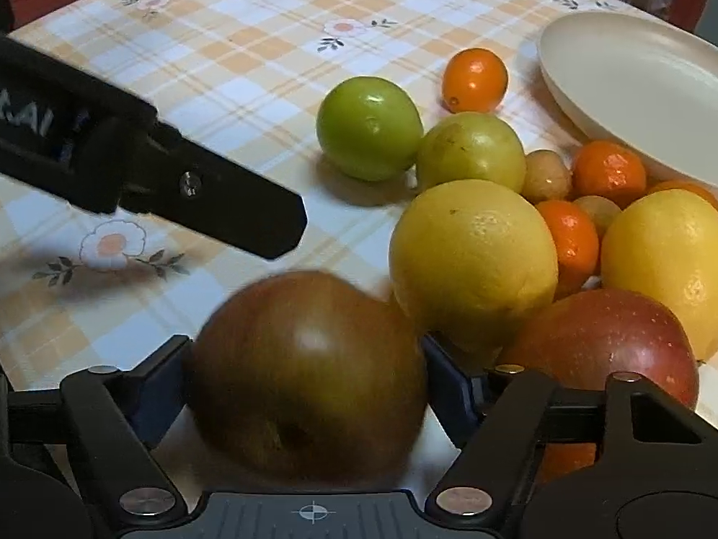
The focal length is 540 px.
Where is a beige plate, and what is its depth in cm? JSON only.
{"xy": [638, 82], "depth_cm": 29.7}
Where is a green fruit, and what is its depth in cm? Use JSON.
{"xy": [369, 128], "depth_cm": 22.0}
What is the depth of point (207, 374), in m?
0.117
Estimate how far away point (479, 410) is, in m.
0.093
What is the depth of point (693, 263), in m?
0.146
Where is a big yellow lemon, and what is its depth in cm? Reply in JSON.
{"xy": [670, 248], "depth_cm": 15.2}
